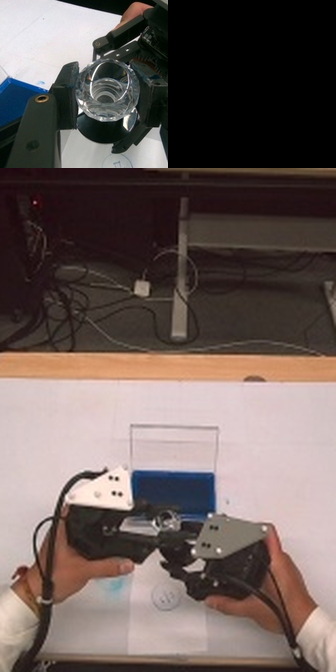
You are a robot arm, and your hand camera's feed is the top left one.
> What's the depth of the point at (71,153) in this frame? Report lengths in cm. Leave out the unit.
19.4
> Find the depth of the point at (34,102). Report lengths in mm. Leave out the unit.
76
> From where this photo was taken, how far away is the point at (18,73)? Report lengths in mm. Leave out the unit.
279
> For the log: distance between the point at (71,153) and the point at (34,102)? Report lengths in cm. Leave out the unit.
14.3
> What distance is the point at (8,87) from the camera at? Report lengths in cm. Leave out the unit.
23.9
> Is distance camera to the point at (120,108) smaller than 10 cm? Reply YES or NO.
YES
